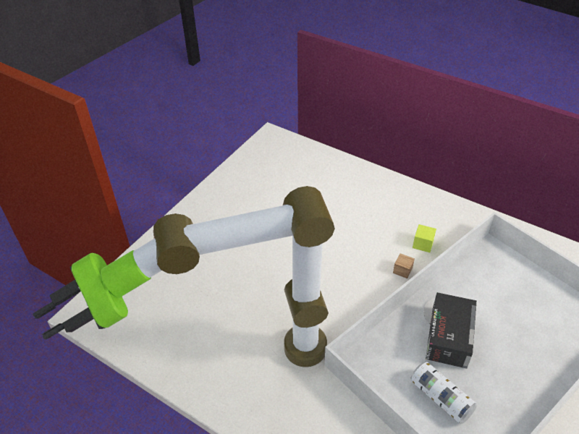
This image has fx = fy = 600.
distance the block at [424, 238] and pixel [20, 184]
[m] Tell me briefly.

About 1.5 m.

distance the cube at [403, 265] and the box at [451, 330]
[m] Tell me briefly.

About 0.2 m.

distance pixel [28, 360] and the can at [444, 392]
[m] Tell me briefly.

About 1.8 m.

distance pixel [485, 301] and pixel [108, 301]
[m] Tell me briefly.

About 0.9 m.

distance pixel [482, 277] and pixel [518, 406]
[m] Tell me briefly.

About 0.3 m.

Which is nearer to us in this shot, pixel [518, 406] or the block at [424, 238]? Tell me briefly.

Closer: pixel [518, 406]

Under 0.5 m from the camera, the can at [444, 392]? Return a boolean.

False

